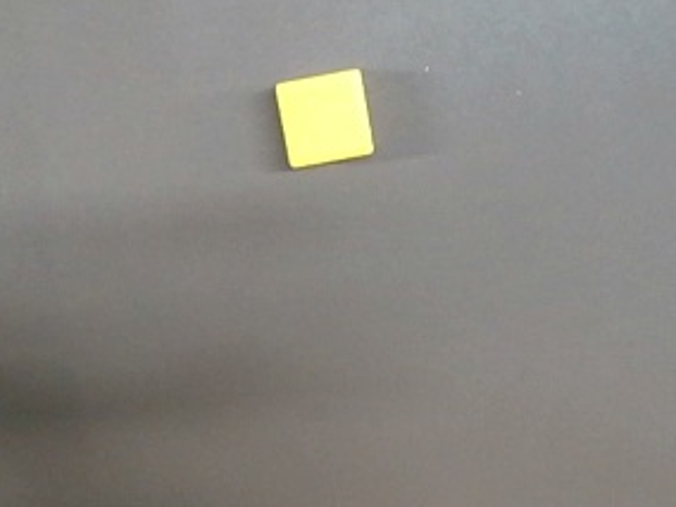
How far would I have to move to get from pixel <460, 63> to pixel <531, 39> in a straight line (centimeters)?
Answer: About 4.5 cm.
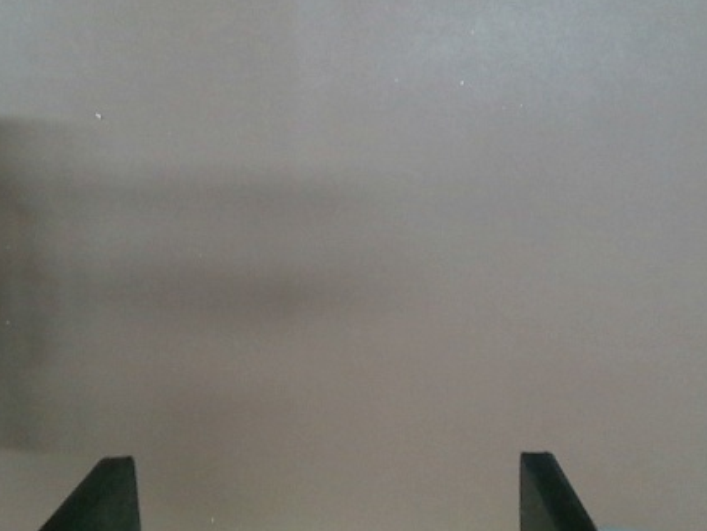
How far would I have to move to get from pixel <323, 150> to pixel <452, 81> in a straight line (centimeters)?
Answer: About 13.6 cm.
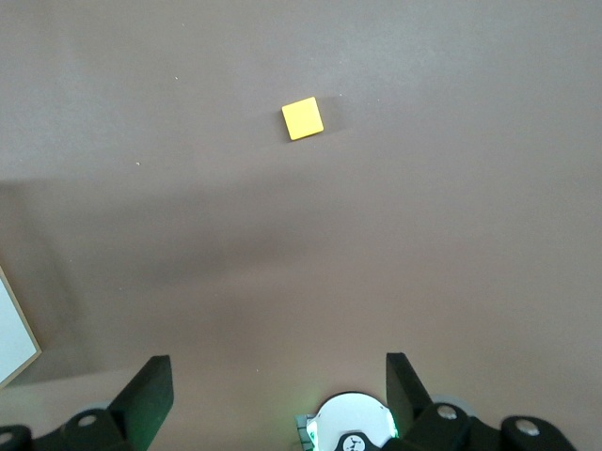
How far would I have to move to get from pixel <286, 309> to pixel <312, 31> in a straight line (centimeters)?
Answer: About 46.1 cm.
